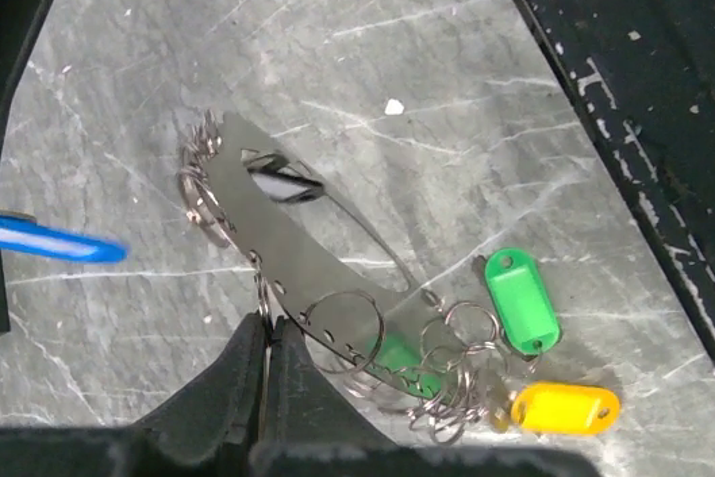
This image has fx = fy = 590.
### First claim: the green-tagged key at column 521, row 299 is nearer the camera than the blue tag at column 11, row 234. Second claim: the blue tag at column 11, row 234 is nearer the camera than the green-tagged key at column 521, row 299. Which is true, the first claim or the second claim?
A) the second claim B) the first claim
A) the second claim

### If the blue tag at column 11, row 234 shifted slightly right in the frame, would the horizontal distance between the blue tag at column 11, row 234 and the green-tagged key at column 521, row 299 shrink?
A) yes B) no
A) yes

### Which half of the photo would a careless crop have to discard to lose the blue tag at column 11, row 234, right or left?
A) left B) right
A) left

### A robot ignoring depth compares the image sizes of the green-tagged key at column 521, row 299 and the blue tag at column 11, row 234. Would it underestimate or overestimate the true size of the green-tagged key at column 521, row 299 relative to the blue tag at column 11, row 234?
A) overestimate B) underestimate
B) underestimate

